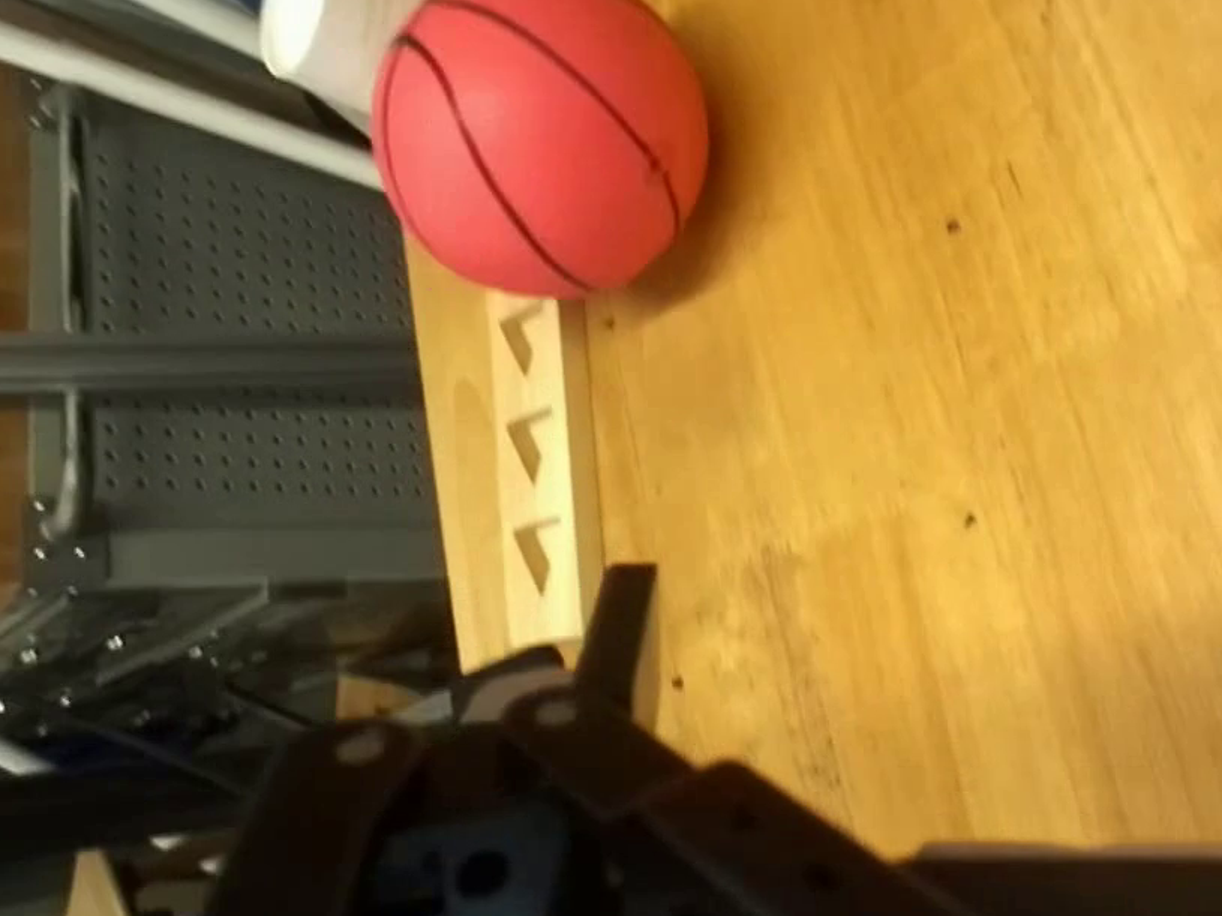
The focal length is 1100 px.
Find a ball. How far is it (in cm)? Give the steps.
Pixel: (540, 131)
Edges: (377, 85), (703, 173)
Apparent size = √((703 − 377)² + (173 − 85)²) = 338 px
Physical size ≈ 11.1 cm
Depth = focal length × physical size / apparent size = 1100 × 11.1 / 338 = 36.1 cm
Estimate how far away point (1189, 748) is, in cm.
28.1
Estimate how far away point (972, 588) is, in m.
0.329
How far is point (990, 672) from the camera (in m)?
0.322
